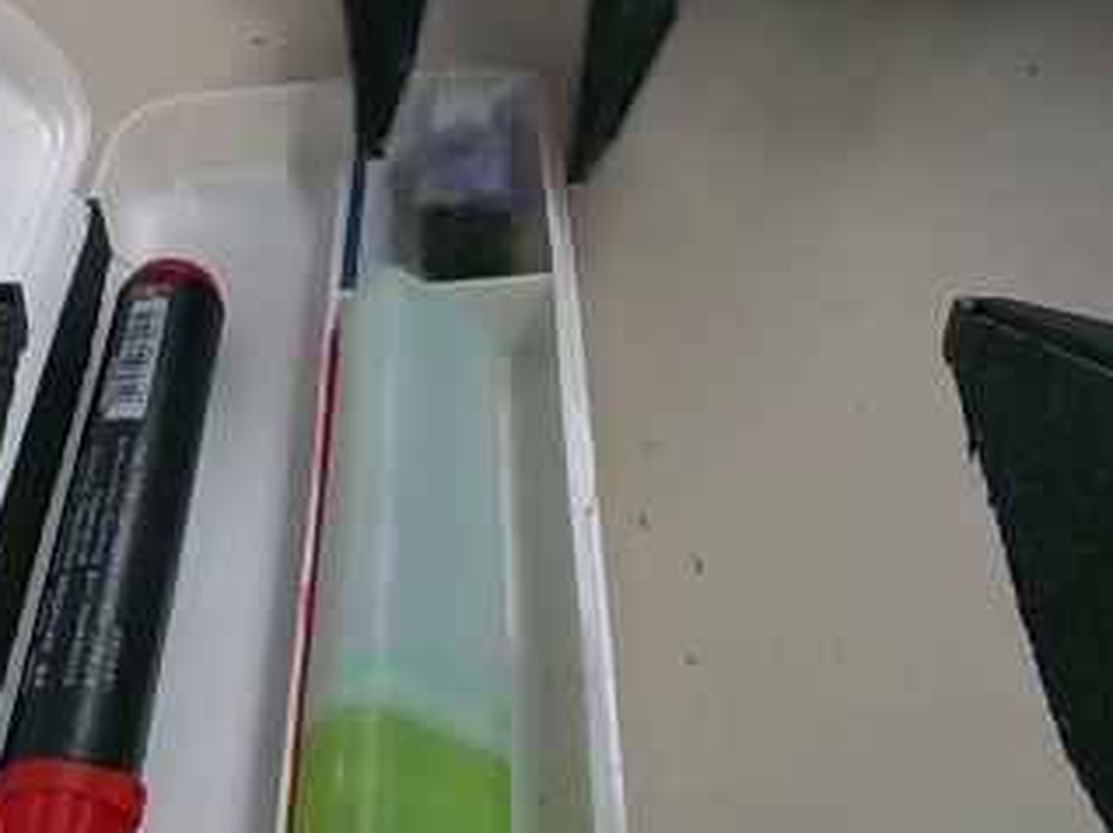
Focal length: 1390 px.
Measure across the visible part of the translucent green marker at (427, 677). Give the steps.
Actual span ≈ 2.6 cm
Endpoints: (313, 677), (505, 677)
Span in the image = 505 - 313 = 192 px
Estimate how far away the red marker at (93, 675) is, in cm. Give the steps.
Actual span ≈ 1.7 cm
Endpoints: (29, 659), (151, 690)
Span in the image = sqrt((151 - 29)^2 + (690 - 659)^2) = 126 px
Depth = focal length * actual span / span in the image = 1390 * 1.7 / 126 = 18.8 cm
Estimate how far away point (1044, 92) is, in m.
0.269
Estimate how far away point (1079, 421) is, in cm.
8.5
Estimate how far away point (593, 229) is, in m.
0.257
